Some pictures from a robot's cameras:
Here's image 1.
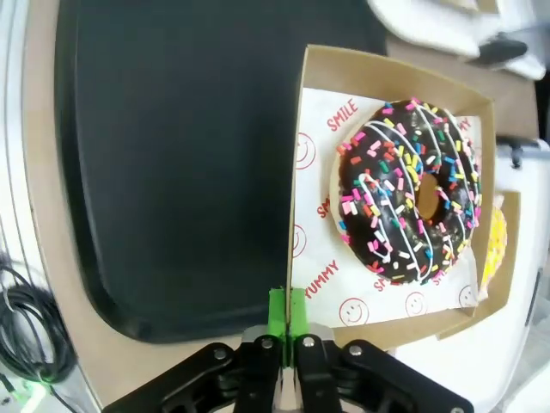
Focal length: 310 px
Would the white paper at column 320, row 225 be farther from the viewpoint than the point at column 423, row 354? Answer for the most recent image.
No
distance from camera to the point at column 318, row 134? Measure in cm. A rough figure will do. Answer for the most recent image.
15cm
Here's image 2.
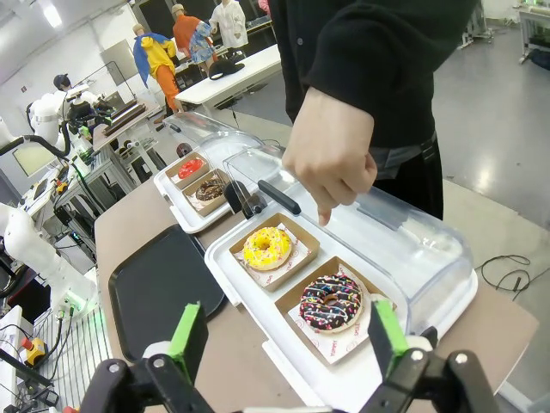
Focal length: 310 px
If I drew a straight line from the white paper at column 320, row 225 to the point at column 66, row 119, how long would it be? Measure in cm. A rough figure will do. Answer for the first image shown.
20cm
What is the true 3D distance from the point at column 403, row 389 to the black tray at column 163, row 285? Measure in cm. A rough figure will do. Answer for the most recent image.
65cm
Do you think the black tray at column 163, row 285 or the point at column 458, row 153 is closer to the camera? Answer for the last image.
The black tray at column 163, row 285
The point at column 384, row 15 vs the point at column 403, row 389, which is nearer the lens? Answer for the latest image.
The point at column 403, row 389
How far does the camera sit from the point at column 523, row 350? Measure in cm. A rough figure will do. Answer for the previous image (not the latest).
35cm
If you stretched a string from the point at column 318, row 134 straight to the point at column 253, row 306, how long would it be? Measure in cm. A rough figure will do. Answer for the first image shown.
16cm
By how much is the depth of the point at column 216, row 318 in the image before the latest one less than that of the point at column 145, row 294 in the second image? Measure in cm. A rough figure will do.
40cm
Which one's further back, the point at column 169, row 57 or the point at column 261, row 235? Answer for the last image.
The point at column 169, row 57
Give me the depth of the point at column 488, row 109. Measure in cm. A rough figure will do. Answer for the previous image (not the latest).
15cm
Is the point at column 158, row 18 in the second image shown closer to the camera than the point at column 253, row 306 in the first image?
No
